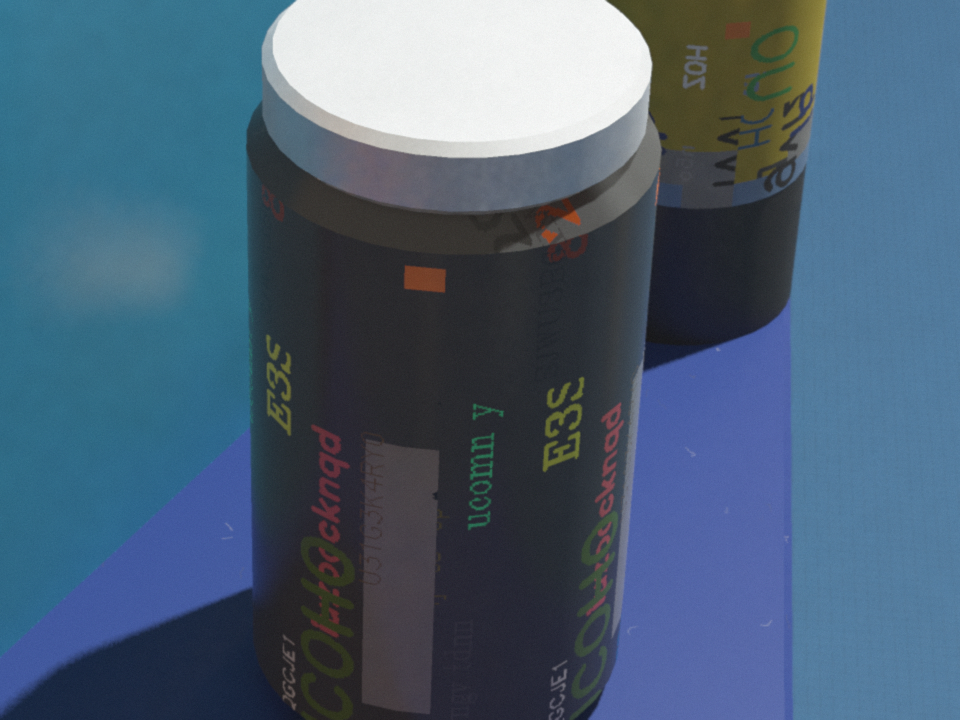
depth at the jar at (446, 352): 50.6 centimeters
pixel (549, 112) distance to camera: 49.5 centimeters
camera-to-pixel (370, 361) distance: 51.0 centimeters
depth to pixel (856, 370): 203.9 centimeters
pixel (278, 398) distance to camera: 53.2 centimeters
